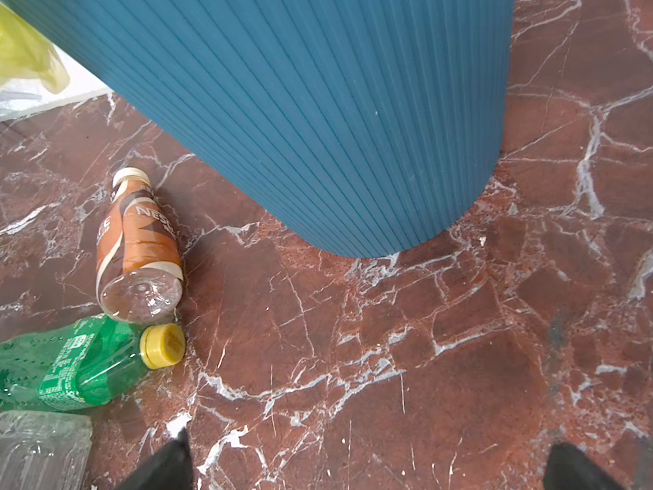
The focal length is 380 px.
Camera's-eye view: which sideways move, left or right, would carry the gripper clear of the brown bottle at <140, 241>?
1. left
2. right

2. right

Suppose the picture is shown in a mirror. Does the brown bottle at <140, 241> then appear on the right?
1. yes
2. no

1. yes

